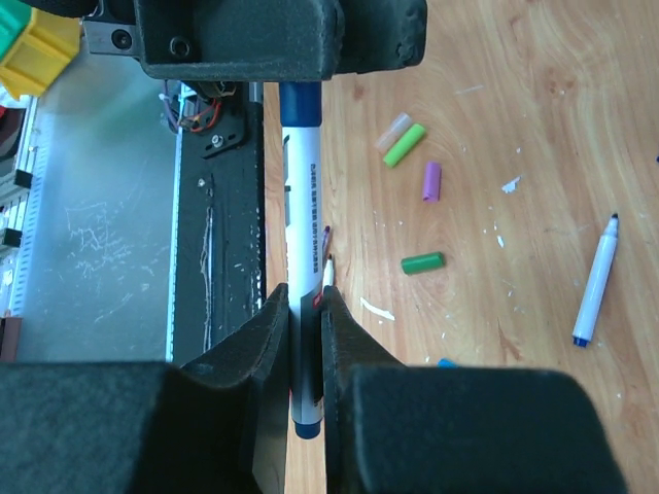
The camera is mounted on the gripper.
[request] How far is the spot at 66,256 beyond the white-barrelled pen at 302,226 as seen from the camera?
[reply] ~47.0 cm.
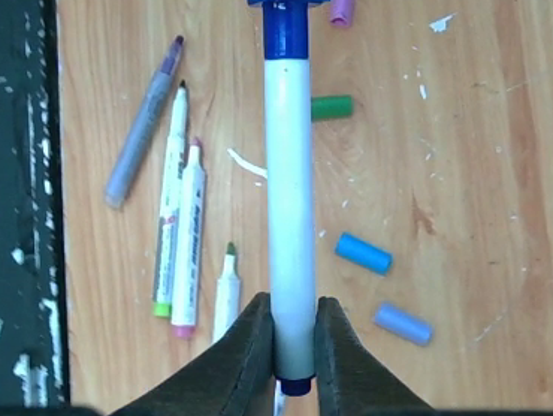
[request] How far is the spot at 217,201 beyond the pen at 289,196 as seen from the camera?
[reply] ~21.9 cm.
